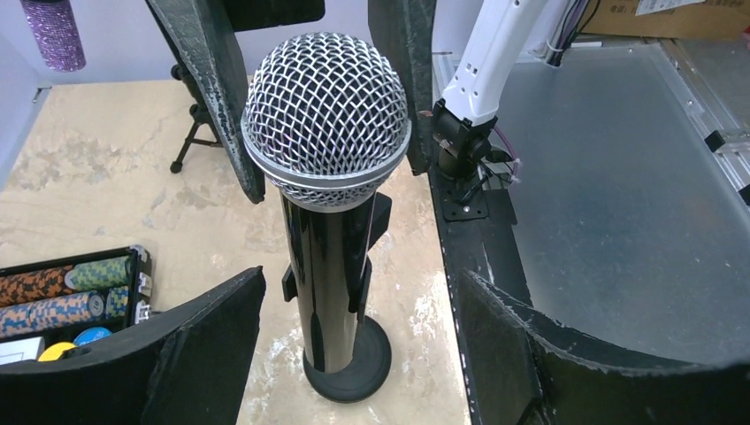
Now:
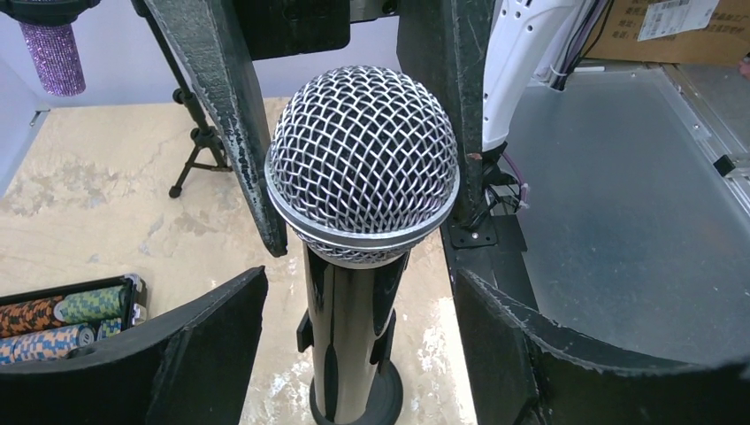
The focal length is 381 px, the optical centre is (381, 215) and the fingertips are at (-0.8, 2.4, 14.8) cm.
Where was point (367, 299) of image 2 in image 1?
[338, 244]
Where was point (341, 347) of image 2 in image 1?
[322, 295]
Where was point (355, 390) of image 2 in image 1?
[339, 337]
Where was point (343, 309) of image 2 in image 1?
[320, 256]
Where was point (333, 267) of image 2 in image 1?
[305, 212]
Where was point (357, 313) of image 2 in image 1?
[332, 260]
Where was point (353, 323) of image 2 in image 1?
[330, 270]
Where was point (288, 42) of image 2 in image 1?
[268, 14]
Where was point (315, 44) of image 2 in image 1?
[292, 17]
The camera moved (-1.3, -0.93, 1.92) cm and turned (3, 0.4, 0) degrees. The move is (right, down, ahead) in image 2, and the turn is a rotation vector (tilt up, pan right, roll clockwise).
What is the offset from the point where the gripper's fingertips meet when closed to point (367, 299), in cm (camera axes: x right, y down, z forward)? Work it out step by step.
Same point in image 1: (338, 244)
Lens distortion: small
Corrected for the turn = (338, 244) rotated by (-3, -0.4, 0) degrees = (335, 264)
Disparity in y = 264 - 299 = -35 px
Pixels from centre = 264 - 215 = 49 px
Depth = (focal length * move down - pixels from centre * move ahead) / disparity = (381 * (-0.93) - 49 * 1.92) / (-35) = (-354.33 - 94.08) / (-35) = -448.41 / (-35) = 12.8 cm
Right of the camera = (x - centre x) * depth / focal length = (367 - 381) * 12.8 / 381 = -0.5 cm
Down from the camera = (y - centre y) * depth / focal length = (299 - 215) * 12.8 / 381 = 2.8 cm
From the fingertips = (right, down, depth) - fingertips = (-0.5, 2.8, 12.8) - (-0.8, 2.4, 14.8) = (0.3, 0.4, -2.0) cm
If I closed now, would that point be between the fingertips? maybe
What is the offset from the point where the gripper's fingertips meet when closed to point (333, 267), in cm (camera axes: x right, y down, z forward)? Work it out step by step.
Same point in image 1: (305, 212)
Lens distortion: small
Corrected for the turn = (305, 212) rotated by (-3, -0.4, 0) degrees = (302, 232)
Disparity in y = 232 - 267 = -35 px
Pixels from centre = 232 - 215 = 17 px
Depth = (focal length * move down - pixels from centre * move ahead) / disparity = (381 * (-0.93) - 17 * 1.92) / (-35) = (-354.33 - 32.64) / (-35) = -386.97 / (-35) = 11.1 cm
Right of the camera = (x - centre x) * depth / focal length = (333 - 381) * 11.1 / 381 = -1.4 cm
Down from the camera = (y - centre y) * depth / focal length = (267 - 215) * 11.1 / 381 = 1.5 cm
From the fingertips = (right, down, depth) - fingertips = (-1.4, 1.5, 11.1) - (-0.8, 2.4, 14.8) = (-0.6, -0.9, -3.7) cm
If I closed now, would that point be between the fingertips? no
